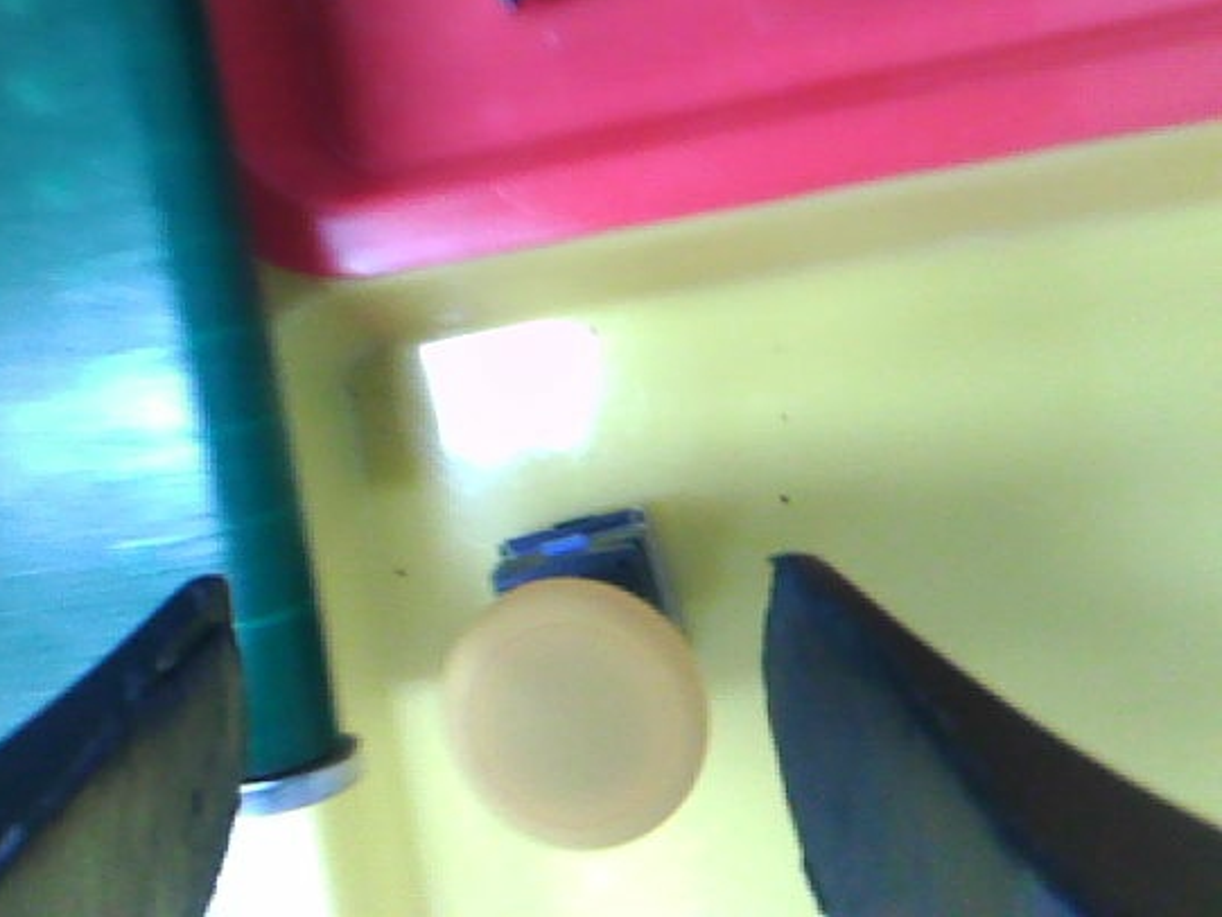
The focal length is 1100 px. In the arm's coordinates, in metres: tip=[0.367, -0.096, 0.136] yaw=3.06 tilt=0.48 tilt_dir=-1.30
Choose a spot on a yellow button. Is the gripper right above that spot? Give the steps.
Yellow button: at (577, 712)
Spot straight below the gripper: (564, 598)
Error right in the picture: about 0.001 m
Error up in the picture: about -0.016 m
Picture right, in the arm's axes = (cos(yaw), sin(yaw)) = (cos(3.06), sin(3.06)) = (-0.997, 0.082)
Picture up, in the arm's axes = (-sin(yaw), cos(yaw)) = (-0.082, -0.997)
Move = error right * picture right + error up * picture up = 0.001 * (-0.997, 0.082) + (-0.016) * (-0.082, -0.997) = (0.000, 0.016) m
Target = tip + move = (0.367, -0.096) + (0.000, 0.016) = (0.367, -0.080) m
Distance to move = sqrt(0.000^2 + 0.016^2) = 0.016 m
Lined up (within 0.02 m)? 0.016 < 0.02, so yes
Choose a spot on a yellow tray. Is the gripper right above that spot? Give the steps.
Yellow tray: at (943, 385)
Spot straight below the gripper: (564, 598)
Error right in the picture: about 0.069 m
Error up in the picture: about 0.033 m
Picture right, in the arm's axes = (cos(yaw), sin(yaw)) = (cos(3.06), sin(3.06)) = (-0.997, 0.082)
Picture up, in the arm's axes = (-sin(yaw), cos(yaw)) = (-0.082, -0.997)
Move = error right * picture right + error up * picture up = 0.069 * (-0.997, 0.082) + 0.033 * (-0.082, -0.997) = (-0.071, -0.027) m
Target = tip + move = (0.367, -0.096) + (-0.071, -0.027) = (0.296, -0.123) m
Distance to move = sqrt((-0.071)^2 + (-0.027)^2) = 0.076 m
Lined up (within 0.02 m)? 0.076 >= 0.02, so no
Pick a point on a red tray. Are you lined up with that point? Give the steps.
Red tray: at (421, 125)
Spot straight below the gripper: (564, 598)
Error right in the picture: about -0.037 m
Error up in the picture: about 0.093 m
Picture right, in the arm's axes = (cos(yaw), sin(yaw)) = (cos(3.06), sin(3.06)) = (-0.997, 0.082)
Picture up, in the arm's axes = (-sin(yaw), cos(yaw)) = (-0.082, -0.997)
Move = error right * picture right + error up * picture up = -0.037 * (-0.997, 0.082) + 0.093 * (-0.082, -0.997) = (0.029, -0.096) m
Target = tip + move = (0.367, -0.096) + (0.029, -0.096) = (0.396, -0.192) m
Distance to move = sqrt(0.029^2 + (-0.096)^2) = 0.100 m
Lined up (within 0.02 m)? 0.100 >= 0.02, so no
